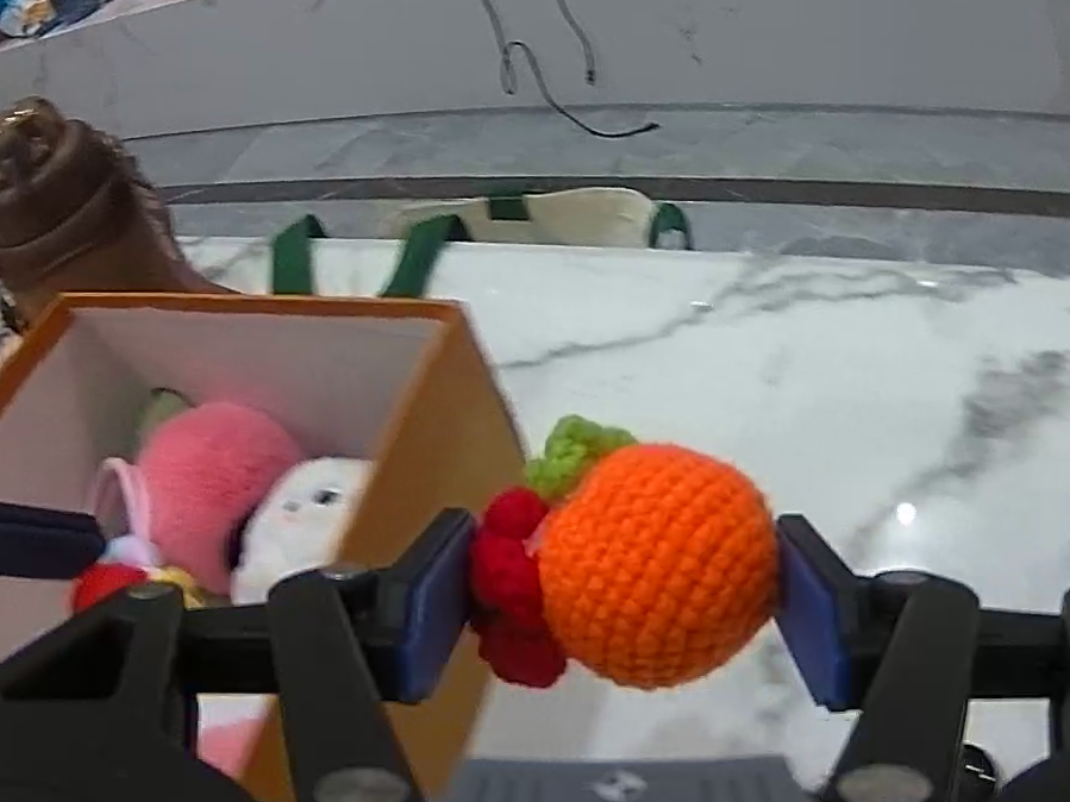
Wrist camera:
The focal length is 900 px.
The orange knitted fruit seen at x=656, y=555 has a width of 4 cm.
